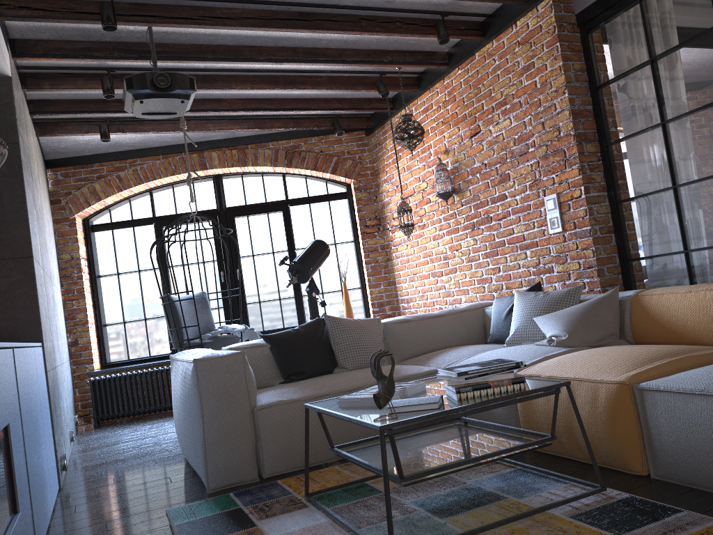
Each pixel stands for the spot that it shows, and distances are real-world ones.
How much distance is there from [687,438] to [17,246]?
136 inches

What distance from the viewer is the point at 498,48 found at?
4.51 m

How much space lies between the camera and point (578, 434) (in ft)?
8.28

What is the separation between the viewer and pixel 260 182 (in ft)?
146

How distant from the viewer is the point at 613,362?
257 cm

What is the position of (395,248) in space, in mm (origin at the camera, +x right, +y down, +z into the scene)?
(407, -239, 6381)

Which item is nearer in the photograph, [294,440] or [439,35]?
[294,440]

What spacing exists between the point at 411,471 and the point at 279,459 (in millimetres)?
1145

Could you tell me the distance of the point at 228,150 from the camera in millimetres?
6513

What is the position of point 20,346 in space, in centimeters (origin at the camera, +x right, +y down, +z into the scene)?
(-140, 31, 258)

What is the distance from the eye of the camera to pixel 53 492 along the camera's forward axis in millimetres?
3187

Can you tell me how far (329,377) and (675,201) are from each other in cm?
222

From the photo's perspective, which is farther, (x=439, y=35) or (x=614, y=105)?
(x=439, y=35)

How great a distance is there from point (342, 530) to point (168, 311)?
3140mm

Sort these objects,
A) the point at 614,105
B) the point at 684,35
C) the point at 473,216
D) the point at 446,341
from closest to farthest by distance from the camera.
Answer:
1. the point at 684,35
2. the point at 614,105
3. the point at 446,341
4. the point at 473,216

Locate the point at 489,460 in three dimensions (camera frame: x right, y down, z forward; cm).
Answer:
(46, 65, 211)

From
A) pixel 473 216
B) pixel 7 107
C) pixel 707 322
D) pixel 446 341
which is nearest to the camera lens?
pixel 707 322

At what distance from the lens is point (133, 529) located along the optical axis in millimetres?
2578

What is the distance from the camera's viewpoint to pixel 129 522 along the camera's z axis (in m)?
2.68

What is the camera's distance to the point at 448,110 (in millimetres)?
5204

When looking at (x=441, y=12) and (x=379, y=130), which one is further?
(x=379, y=130)

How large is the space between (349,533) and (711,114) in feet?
9.29

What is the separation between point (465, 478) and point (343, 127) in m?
4.48
